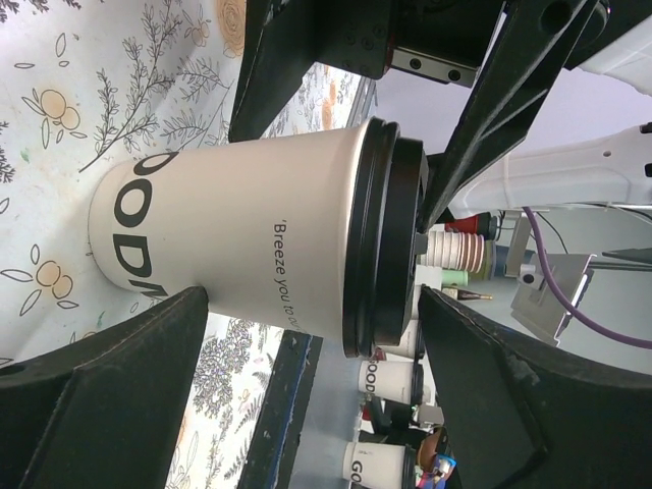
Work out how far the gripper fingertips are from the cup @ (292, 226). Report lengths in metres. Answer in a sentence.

The Euclidean distance from the gripper fingertips to the cup @ (292, 226) is 0.037 metres.

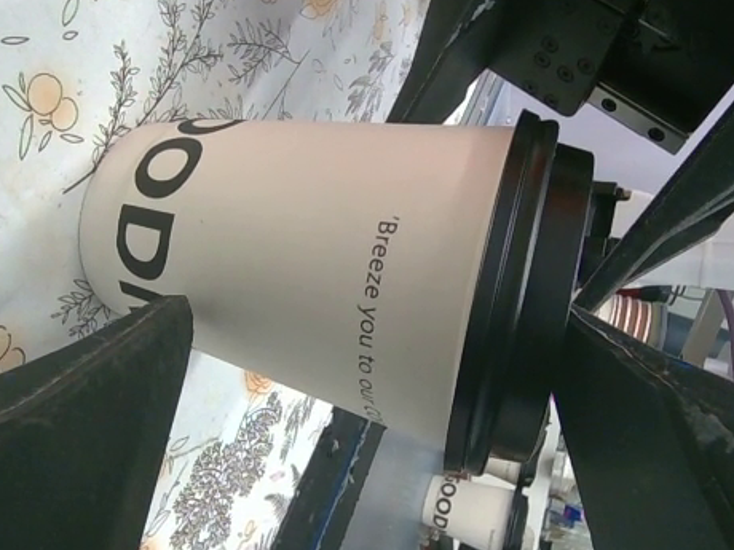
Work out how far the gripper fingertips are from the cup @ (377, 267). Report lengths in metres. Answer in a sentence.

The Euclidean distance from the gripper fingertips to the cup @ (377, 267) is 0.026 metres.

